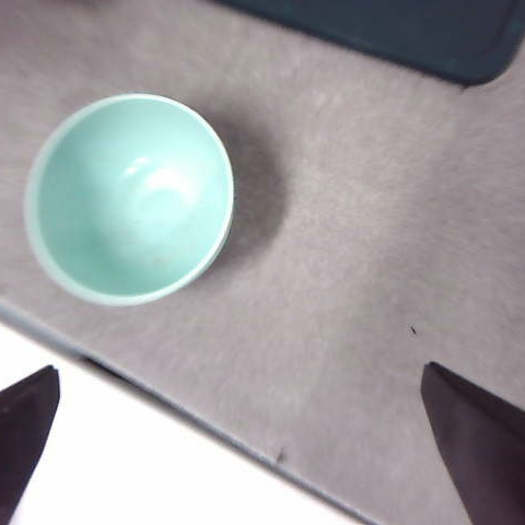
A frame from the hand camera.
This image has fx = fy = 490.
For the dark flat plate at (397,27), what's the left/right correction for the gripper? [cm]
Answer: Right by 9.7 centimeters.
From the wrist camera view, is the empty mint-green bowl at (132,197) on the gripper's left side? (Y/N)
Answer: Y.
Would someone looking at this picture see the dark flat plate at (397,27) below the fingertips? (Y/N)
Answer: N.
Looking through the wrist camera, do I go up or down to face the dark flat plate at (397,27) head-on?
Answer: Up.
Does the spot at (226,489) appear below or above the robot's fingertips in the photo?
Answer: Below.
